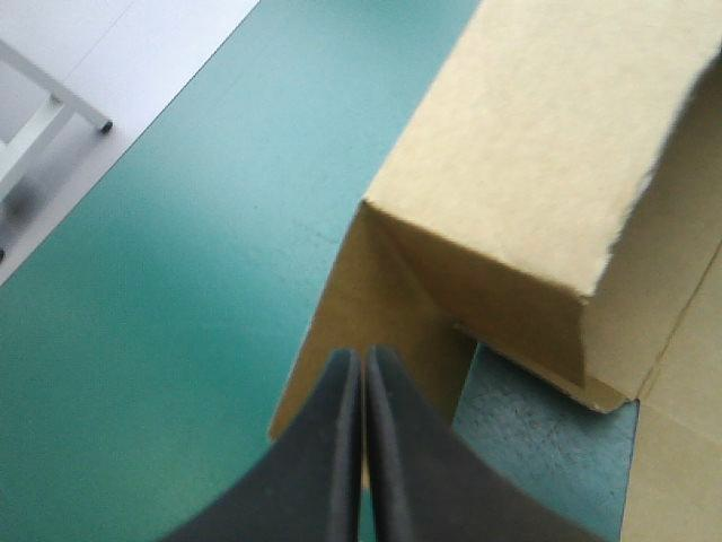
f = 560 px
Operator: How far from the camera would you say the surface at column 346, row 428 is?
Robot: 0.086 m, roughly.
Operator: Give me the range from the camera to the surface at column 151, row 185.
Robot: The camera is 0.532 m from the surface at column 151, row 185.
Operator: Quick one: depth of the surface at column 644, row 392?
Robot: Around 0.328 m.
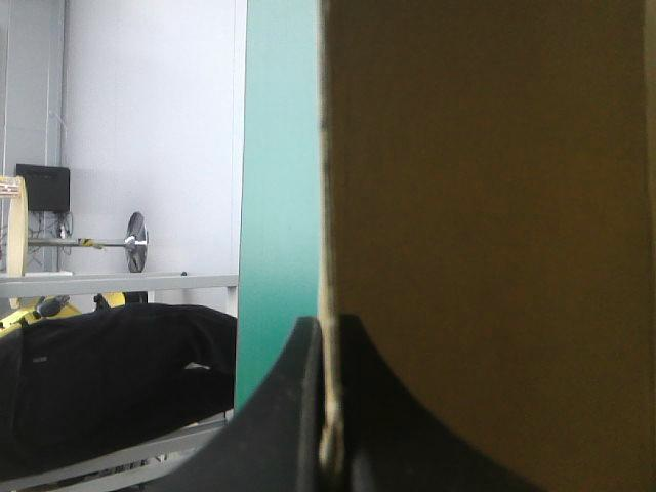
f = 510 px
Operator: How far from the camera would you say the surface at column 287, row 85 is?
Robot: 0.509 m, roughly.
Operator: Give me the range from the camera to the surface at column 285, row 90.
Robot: The camera is 0.513 m from the surface at column 285, row 90.
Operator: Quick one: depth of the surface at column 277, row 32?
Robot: Around 0.525 m.
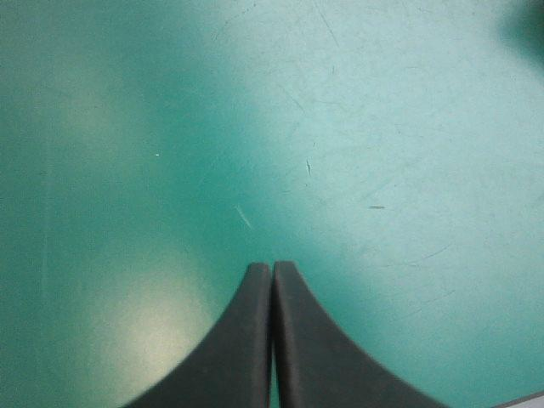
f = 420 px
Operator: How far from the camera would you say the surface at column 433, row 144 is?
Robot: 0.268 m, roughly.
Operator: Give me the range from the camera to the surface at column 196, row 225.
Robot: The camera is 0.276 m from the surface at column 196, row 225.
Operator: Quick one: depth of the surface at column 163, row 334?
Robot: Around 0.267 m.
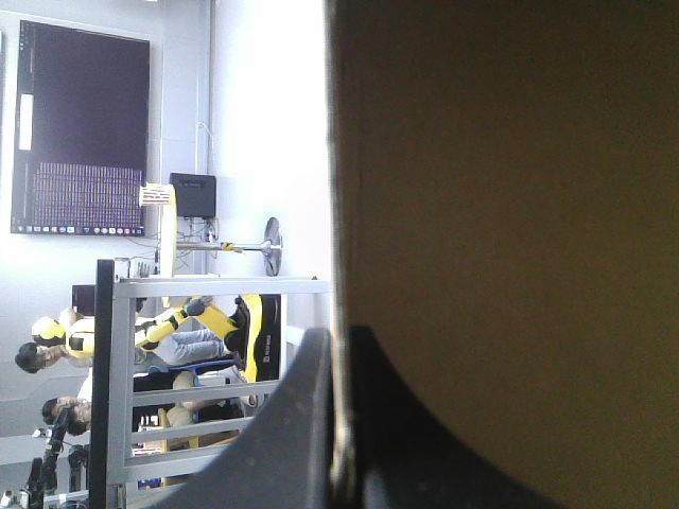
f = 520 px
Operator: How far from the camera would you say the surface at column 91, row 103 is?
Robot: 5.976 m, roughly.
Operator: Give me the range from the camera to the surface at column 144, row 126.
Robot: The camera is 6.154 m from the surface at column 144, row 126.
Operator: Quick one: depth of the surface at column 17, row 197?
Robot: Around 5.668 m.
